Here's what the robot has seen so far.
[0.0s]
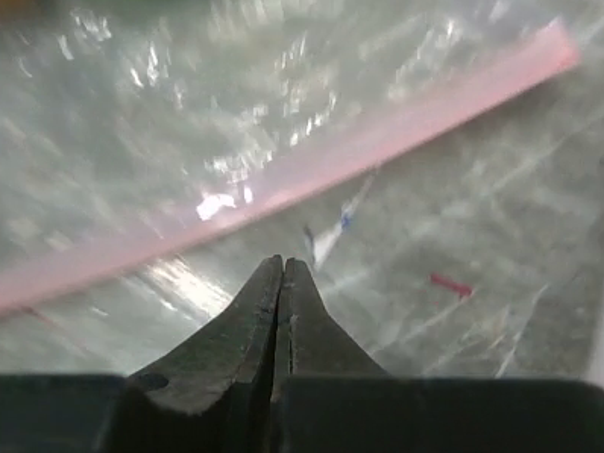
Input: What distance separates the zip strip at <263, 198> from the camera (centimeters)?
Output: 23.2 centimeters
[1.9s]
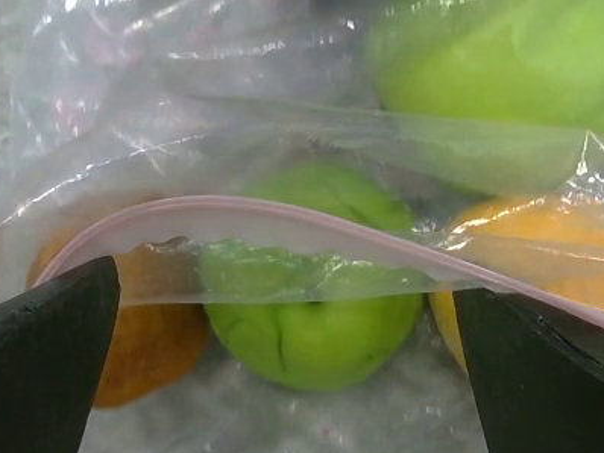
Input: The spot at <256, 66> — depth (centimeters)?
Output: 22.6 centimeters
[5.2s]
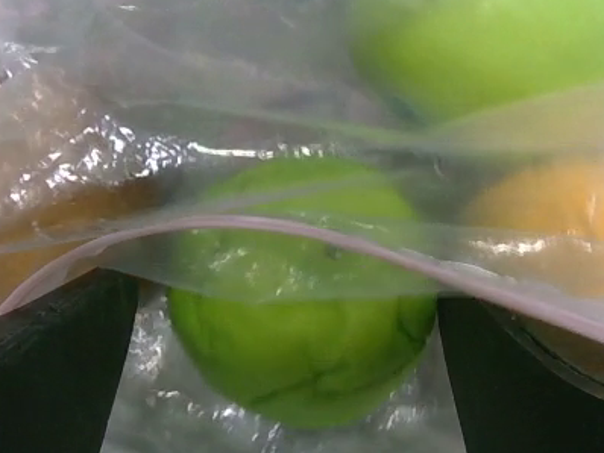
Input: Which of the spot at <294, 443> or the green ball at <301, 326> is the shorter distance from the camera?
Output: The green ball at <301, 326>
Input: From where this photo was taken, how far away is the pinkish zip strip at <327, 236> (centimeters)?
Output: 13.2 centimeters
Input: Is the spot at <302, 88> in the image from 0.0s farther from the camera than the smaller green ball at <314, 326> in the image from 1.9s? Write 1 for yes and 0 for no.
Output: 1
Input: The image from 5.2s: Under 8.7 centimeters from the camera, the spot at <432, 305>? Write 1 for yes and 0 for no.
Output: 0
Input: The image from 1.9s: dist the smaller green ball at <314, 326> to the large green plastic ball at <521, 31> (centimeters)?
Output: 9.8 centimeters
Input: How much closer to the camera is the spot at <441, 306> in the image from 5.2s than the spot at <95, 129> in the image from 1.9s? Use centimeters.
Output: 9.4 centimeters
